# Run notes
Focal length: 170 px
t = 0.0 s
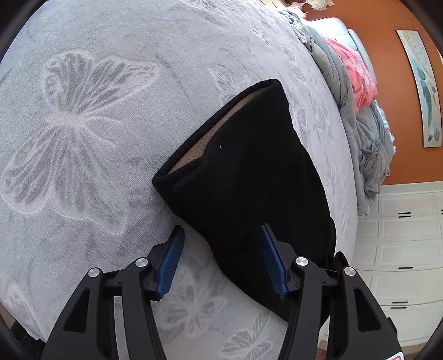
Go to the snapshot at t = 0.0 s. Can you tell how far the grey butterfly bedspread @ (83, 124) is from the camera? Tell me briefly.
Depth: 7.6cm.

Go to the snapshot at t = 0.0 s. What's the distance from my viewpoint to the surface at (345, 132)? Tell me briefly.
That's 87.7cm.

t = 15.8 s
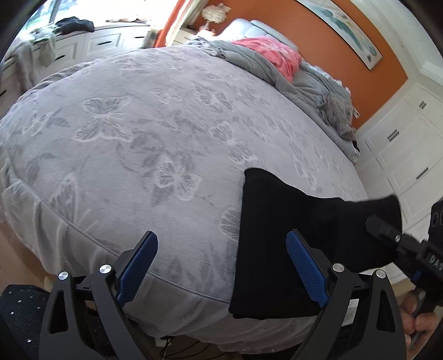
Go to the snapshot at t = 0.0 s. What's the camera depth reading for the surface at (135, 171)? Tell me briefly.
The depth is 10.0cm.

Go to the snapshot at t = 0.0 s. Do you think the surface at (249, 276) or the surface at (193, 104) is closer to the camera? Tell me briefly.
It looks like the surface at (193, 104) is nearer.

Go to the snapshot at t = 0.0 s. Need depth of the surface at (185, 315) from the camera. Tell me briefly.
I'd estimate 11.4cm.

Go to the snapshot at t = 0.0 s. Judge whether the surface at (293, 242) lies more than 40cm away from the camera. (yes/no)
No.

